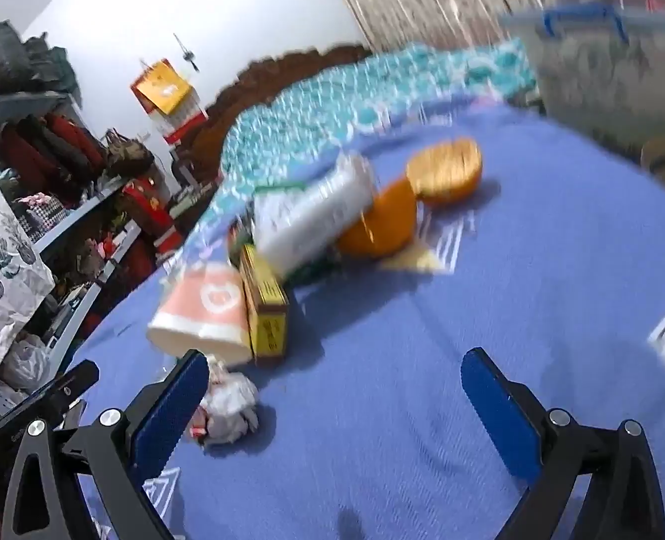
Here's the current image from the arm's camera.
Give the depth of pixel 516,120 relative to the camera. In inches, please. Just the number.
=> 14.3
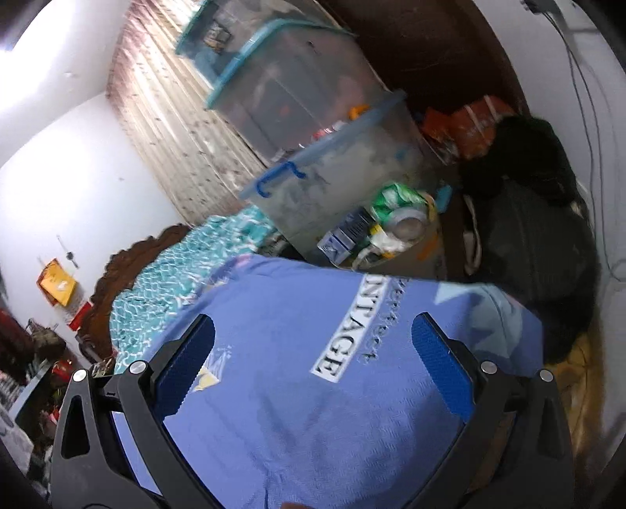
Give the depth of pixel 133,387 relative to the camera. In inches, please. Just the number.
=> 2.0
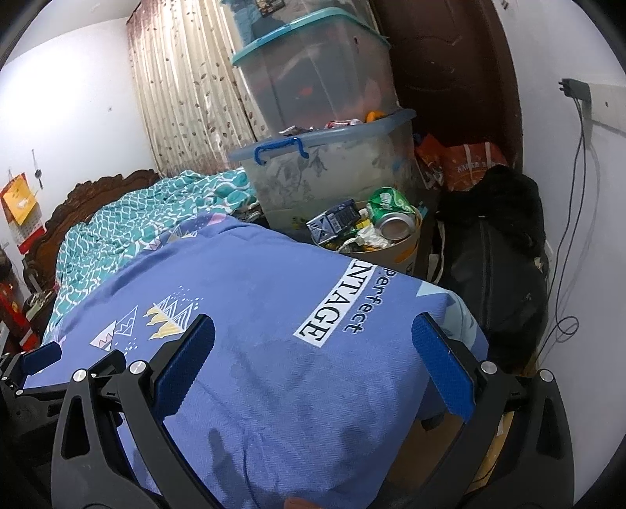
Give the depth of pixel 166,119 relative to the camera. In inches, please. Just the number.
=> 65.7
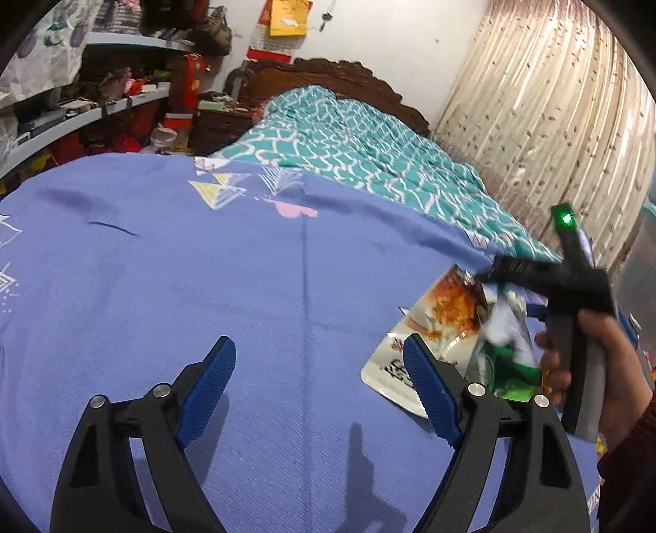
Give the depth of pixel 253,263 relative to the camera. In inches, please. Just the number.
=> 9.4
